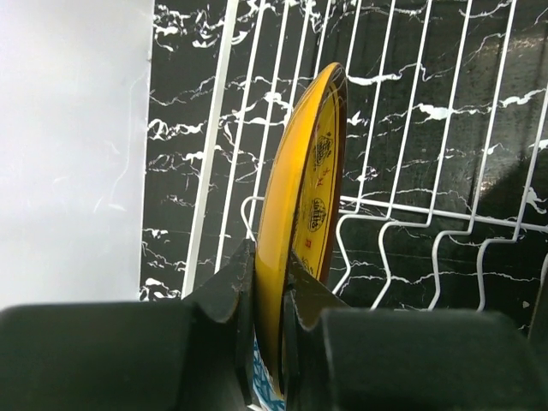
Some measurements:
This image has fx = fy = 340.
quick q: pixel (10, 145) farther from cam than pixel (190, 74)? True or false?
false

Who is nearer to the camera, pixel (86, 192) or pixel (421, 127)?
pixel (421, 127)

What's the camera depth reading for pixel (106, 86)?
about 15.3 inches

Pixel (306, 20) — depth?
about 13.5 inches

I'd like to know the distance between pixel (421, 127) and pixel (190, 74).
about 10.9 inches

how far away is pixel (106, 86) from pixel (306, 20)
about 9.5 inches

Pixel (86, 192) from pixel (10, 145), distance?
about 3.3 inches

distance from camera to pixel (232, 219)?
about 14.8 inches

